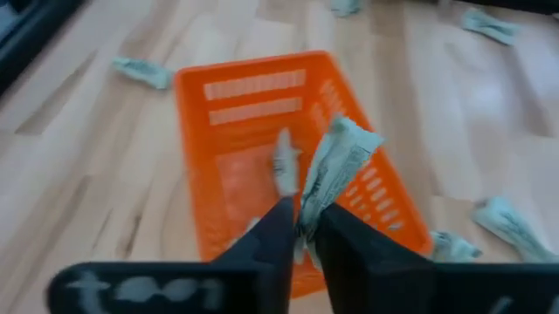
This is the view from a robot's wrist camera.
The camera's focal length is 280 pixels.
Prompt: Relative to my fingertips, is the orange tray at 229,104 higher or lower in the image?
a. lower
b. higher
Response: b. higher

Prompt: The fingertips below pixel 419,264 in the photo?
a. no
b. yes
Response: a. no

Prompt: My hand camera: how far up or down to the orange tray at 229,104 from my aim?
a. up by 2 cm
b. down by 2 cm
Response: a. up by 2 cm

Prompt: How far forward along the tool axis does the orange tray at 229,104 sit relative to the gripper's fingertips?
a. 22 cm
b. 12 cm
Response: b. 12 cm

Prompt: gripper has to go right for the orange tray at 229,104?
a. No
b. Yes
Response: a. No

